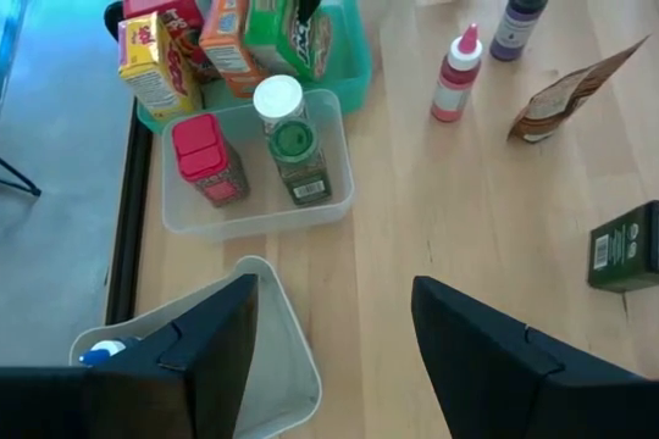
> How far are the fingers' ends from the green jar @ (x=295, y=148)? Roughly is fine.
240 mm.
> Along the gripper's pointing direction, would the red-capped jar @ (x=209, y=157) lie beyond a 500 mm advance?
No.
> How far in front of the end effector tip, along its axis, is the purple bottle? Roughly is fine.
363 mm.
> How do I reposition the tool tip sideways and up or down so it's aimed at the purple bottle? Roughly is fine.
Right: 213 mm, up: 100 mm.
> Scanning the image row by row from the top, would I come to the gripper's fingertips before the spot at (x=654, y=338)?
Yes.
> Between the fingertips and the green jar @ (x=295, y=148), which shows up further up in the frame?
The green jar @ (x=295, y=148).
